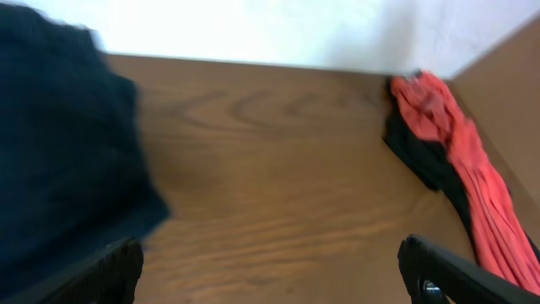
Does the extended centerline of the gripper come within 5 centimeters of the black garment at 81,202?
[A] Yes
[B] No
B
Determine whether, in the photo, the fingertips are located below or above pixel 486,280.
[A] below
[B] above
B
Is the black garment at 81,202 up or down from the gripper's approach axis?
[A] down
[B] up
A
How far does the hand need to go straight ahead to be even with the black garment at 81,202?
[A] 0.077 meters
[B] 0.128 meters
A
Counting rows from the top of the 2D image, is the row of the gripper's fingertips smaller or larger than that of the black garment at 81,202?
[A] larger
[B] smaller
A
